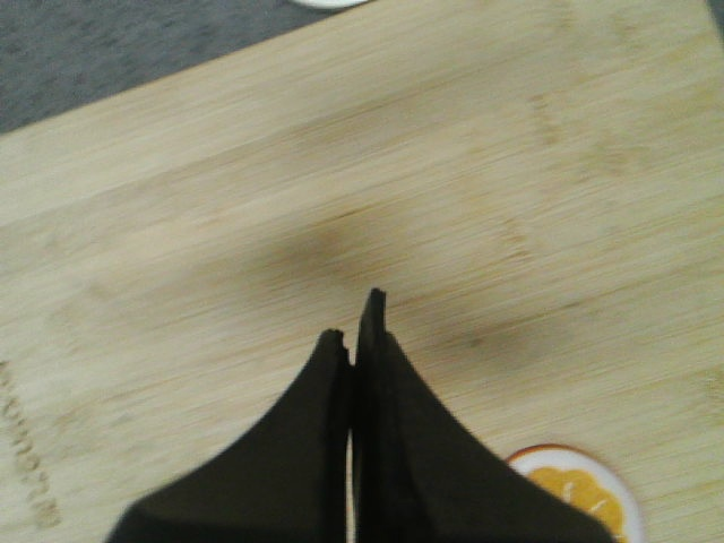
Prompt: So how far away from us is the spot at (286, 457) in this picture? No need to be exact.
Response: about 3 in

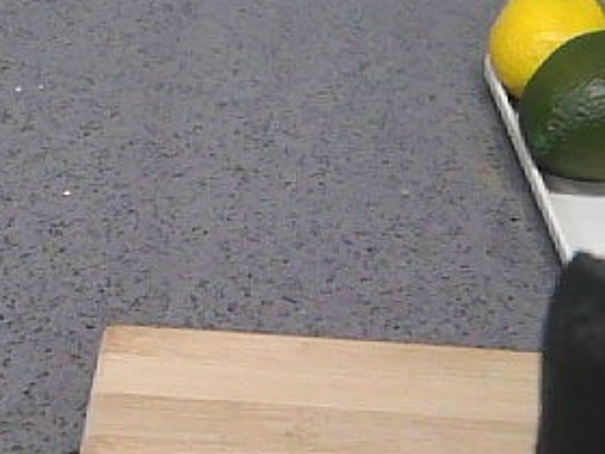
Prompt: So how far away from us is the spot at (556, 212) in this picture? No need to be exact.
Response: about 19 in

